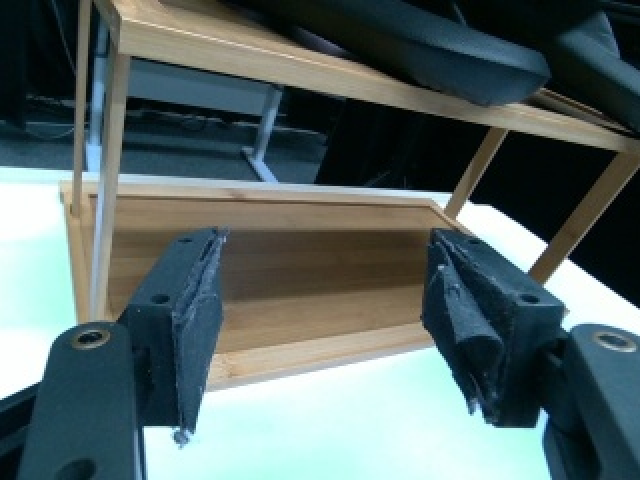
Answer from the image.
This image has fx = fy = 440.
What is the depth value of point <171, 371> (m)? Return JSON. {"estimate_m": 0.072}
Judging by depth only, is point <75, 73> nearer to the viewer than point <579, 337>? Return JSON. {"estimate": false}
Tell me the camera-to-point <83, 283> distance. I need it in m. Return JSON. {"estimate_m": 0.274}
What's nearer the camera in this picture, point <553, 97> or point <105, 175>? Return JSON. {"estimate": "point <105, 175>"}
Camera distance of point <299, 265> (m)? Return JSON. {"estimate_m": 0.384}
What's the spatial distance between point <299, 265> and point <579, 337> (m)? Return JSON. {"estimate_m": 0.320}
